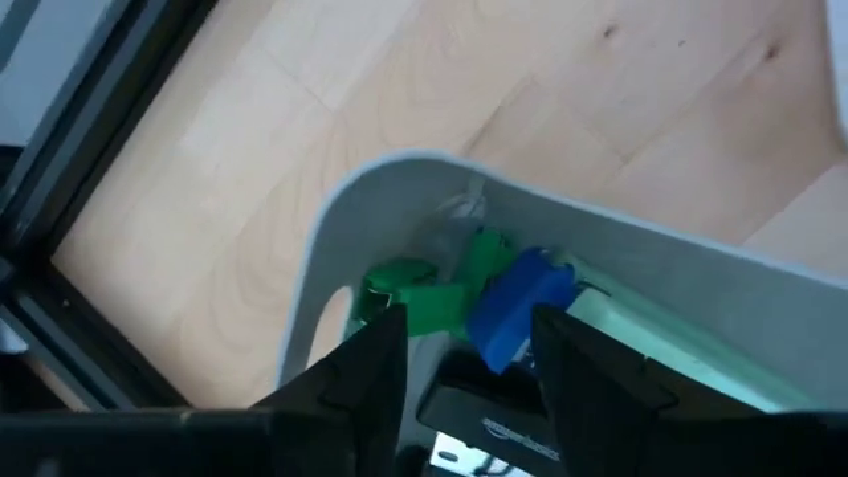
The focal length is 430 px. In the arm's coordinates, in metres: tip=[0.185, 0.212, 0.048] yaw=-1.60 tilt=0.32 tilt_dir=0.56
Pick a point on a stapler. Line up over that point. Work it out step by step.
Stapler: pixel (517, 305)
Going straight down, the gripper lands at: (473, 300)
Error right in the image ≈ 0.013 m
Error up in the image ≈ 0.000 m
Image right, in the arm's axes = (cos(yaw), sin(yaw)) = (cos(-1.60), sin(-1.60)) = (-0.029, -1.000)
Image up, in the arm's axes = (-sin(yaw), cos(yaw)) = (1.000, -0.029)
Move = error right * image right + error up * image up = 0.013 * (-0.029, -1.000) + 0.000 * (1.000, -0.029) = (0.000, -0.013) m
Goal = tip + move = (0.185, 0.212) + (0.000, -0.013) = (0.185, 0.199) m
Distance to move = sqrt(0.000^2 + (-0.013)^2) = 0.013 m
Already lined up (within 0.02 m)? 0.013 < 0.02, so yes
